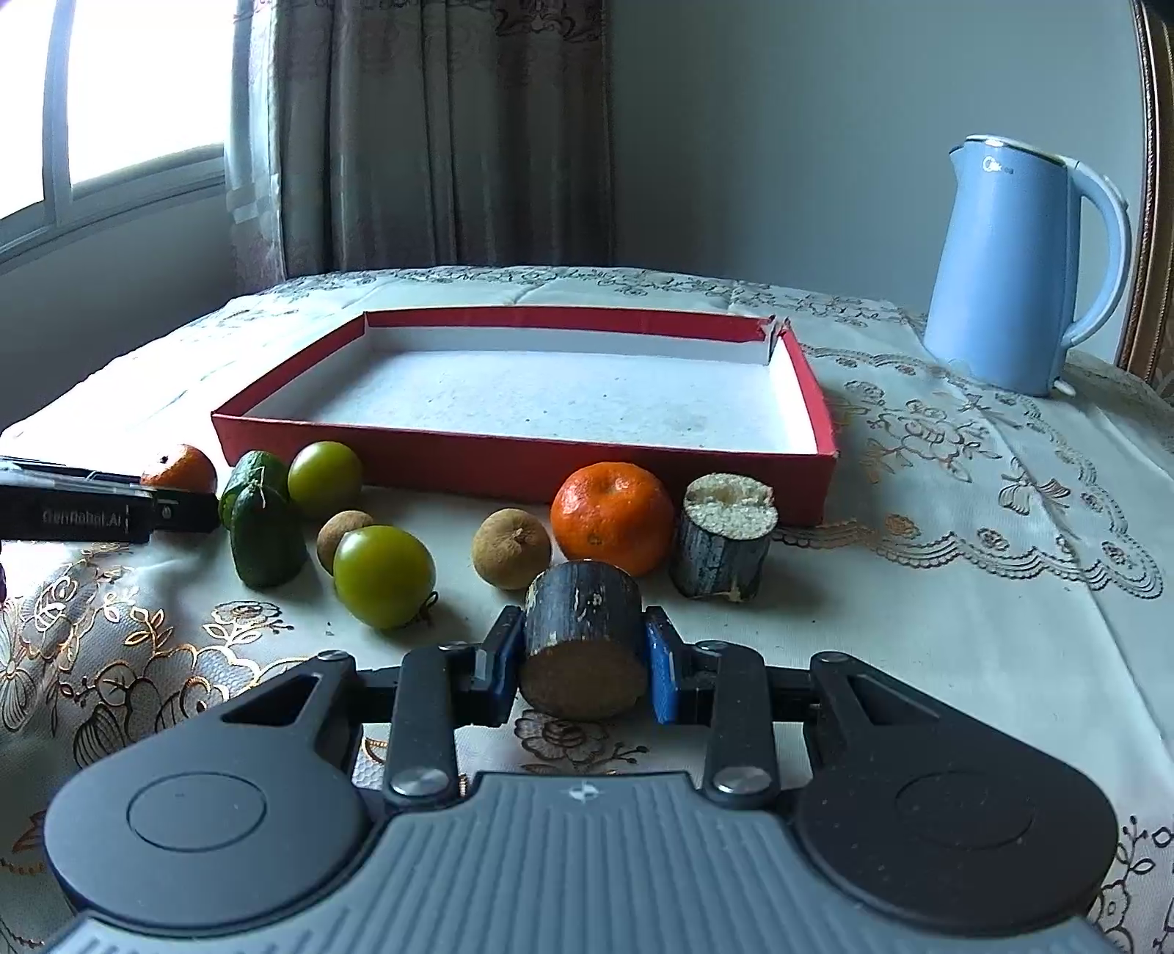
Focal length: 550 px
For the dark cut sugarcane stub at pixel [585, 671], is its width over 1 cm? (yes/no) Yes
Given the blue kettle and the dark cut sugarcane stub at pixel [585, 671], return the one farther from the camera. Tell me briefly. The blue kettle.
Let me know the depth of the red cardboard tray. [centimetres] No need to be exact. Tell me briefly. 32 cm, roughly.
